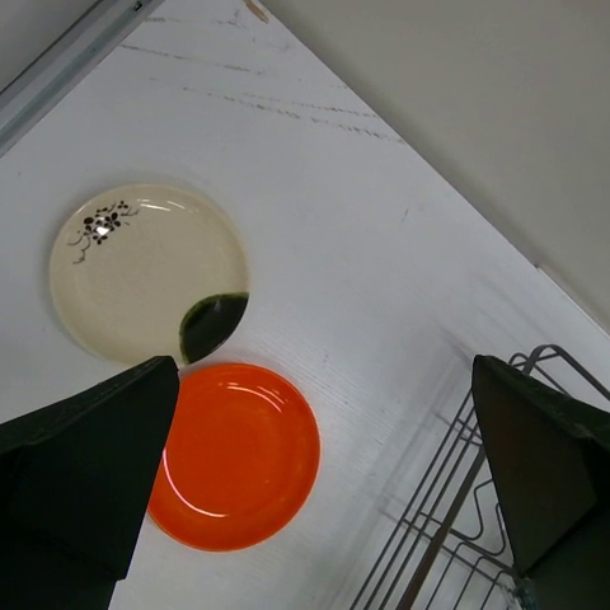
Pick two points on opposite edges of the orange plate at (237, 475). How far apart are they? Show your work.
Physical size ≈ 15.1 cm
Edges: (216, 550), (265, 369)
Size in pixels = √((265 − 216)² + (550 − 369)²) = 188 px
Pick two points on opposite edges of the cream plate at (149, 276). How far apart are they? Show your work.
Physical size ≈ 15.2 cm
Edges: (50, 273), (247, 273)
Size in pixels = 247 − 50 = 197 px
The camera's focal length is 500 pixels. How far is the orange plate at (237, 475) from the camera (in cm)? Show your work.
Distance = focal length × physical size / size in pixels = 500 × 15.1 / 188 = 40.2 cm
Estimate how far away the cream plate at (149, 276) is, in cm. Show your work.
Distance = focal length × physical size / size in pixels = 500 × 15.2 / 197 = 38.6 cm
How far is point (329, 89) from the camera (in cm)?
49.1
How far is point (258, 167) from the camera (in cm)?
45.4
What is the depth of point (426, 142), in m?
0.521
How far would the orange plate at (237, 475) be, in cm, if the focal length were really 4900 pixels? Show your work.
Distance = focal length × physical size / size in pixels = 4900 × 15.1 / 188 = 393.6 cm
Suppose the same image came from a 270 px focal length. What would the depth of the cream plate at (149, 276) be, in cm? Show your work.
Distance = focal length × physical size / size in pixels = 270 × 15.2 / 197 = 20.8 cm
